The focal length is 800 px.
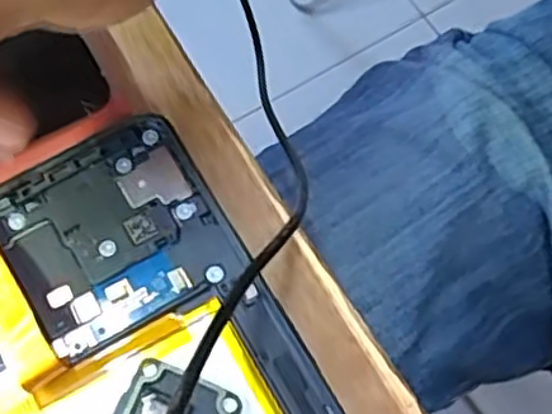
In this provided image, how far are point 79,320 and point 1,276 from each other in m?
0.02

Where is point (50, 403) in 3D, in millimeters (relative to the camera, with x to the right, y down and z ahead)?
(-57, 49, 199)

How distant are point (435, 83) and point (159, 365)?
239 mm

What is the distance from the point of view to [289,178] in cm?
37.6

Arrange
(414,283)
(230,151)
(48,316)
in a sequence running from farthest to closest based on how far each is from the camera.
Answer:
(414,283) > (230,151) > (48,316)

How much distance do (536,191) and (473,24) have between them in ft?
2.68

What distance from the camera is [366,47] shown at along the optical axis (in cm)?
109.4

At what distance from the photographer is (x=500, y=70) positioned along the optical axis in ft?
1.32

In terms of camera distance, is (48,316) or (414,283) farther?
(414,283)

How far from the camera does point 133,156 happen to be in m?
0.22

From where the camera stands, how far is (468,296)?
0.37 meters

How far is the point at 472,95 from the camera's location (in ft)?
1.24

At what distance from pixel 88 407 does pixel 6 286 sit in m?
0.04

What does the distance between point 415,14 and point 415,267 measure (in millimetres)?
814

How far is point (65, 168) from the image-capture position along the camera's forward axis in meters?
0.22

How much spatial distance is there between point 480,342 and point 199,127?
210 mm

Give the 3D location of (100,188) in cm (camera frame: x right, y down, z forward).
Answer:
(-4.9, -0.5, 21.8)

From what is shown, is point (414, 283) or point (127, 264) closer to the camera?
point (127, 264)

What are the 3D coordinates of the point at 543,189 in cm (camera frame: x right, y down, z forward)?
(12.0, -0.8, 37.0)

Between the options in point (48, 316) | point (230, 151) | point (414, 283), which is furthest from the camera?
point (414, 283)

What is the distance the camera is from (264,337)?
0.682 feet

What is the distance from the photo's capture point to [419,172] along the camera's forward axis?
367 mm
